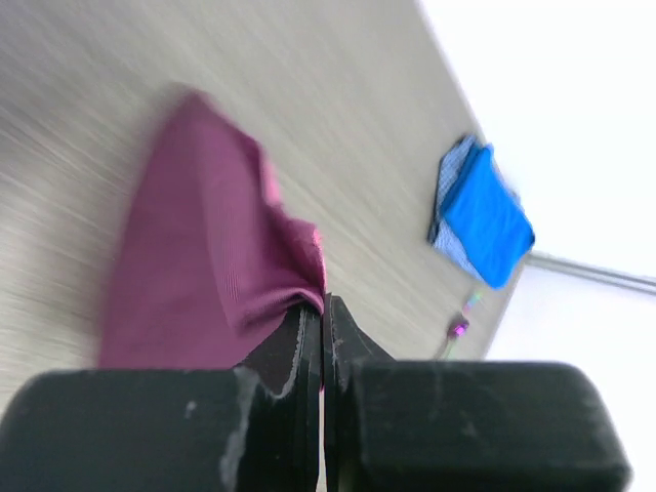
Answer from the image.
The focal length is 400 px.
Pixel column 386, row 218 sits 0.59 m from the camera.
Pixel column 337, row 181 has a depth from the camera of 0.51 m.
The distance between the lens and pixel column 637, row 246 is 0.79 m.
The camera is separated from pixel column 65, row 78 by 0.30 m.
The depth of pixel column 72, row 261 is 0.33 m.
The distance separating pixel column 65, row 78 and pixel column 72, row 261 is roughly 0.14 m.
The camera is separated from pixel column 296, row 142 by 0.46 m.
